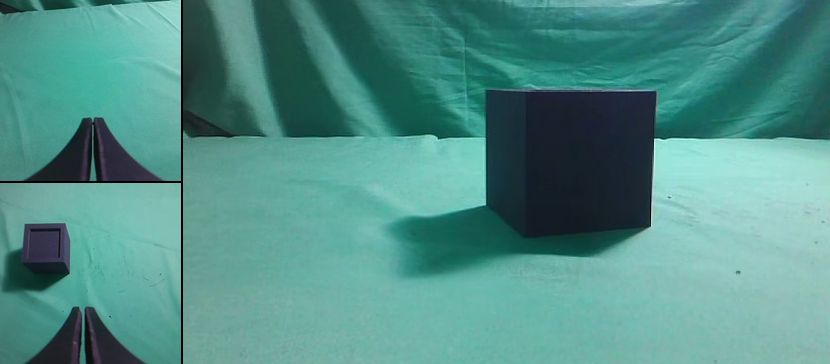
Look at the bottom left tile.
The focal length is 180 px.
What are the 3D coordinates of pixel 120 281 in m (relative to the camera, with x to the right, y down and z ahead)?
(0.065, 0.017, 0.409)

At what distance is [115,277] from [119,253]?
5.7cm

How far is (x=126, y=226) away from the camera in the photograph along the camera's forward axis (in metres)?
0.444

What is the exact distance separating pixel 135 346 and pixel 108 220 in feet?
0.928

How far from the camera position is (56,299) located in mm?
400

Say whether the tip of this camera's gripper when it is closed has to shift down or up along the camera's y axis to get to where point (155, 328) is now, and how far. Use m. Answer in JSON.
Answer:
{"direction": "down", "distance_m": 0.087}

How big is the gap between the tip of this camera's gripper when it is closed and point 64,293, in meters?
0.287

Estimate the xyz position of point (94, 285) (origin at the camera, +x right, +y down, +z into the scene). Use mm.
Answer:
(9, 26, 408)

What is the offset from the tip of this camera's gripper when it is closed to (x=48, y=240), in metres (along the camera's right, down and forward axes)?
(-0.075, -0.085, 0.231)

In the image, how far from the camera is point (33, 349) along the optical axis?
1.231ft

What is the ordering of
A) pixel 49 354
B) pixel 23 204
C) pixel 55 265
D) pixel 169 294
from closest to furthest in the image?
pixel 49 354 < pixel 55 265 < pixel 169 294 < pixel 23 204

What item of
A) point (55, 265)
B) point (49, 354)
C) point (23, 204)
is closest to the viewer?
point (49, 354)

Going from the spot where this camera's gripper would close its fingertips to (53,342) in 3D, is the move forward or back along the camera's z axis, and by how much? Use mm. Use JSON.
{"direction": "back", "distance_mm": 45}

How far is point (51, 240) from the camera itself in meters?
0.352

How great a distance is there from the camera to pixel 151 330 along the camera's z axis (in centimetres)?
38.0

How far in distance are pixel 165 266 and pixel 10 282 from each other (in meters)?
0.346

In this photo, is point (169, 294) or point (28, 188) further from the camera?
point (28, 188)

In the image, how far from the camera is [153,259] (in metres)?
0.420

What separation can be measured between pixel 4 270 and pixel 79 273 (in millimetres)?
173

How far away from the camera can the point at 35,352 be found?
1.227 feet

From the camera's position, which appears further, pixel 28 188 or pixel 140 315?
pixel 28 188

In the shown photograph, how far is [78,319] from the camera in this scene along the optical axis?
3.87 inches

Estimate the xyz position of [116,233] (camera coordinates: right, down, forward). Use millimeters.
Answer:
(62, -95, 439)

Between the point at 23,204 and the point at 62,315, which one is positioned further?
the point at 23,204

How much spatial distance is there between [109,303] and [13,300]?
207 mm

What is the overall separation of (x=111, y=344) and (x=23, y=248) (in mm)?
312

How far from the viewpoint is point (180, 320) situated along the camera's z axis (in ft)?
1.263
